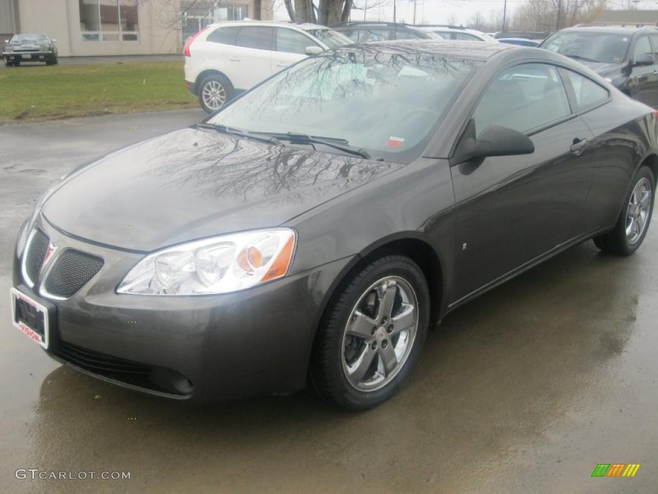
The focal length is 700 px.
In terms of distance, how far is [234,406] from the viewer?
322cm

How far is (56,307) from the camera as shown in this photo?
9.11 feet

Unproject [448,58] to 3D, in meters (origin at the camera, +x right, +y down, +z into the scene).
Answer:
(0.68, -1.08, 4.03)

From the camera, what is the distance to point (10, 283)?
4.50 metres

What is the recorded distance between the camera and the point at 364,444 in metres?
2.97

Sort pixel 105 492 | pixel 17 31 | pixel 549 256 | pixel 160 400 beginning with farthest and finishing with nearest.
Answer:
1. pixel 17 31
2. pixel 549 256
3. pixel 160 400
4. pixel 105 492

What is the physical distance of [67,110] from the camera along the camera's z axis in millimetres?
12547

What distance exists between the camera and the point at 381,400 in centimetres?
326

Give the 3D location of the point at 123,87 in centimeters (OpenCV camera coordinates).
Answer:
(-520, -401, 1777)

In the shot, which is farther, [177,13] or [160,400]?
[177,13]

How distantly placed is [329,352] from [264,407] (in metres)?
0.53

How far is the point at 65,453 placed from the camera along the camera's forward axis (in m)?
2.85

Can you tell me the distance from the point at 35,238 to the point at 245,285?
1.11 m

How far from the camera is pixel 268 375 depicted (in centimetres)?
278

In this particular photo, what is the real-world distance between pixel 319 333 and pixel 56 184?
1.65 metres

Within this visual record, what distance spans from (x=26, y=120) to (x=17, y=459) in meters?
9.73

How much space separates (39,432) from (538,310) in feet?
9.72

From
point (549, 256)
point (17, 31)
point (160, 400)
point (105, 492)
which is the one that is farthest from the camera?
point (17, 31)

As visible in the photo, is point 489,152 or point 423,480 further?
point 489,152

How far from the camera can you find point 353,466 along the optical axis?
2830 mm

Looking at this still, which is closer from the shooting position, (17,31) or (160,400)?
(160,400)

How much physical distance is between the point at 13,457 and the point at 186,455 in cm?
68

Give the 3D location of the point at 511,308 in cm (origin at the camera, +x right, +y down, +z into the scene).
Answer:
(115, 39, 446)
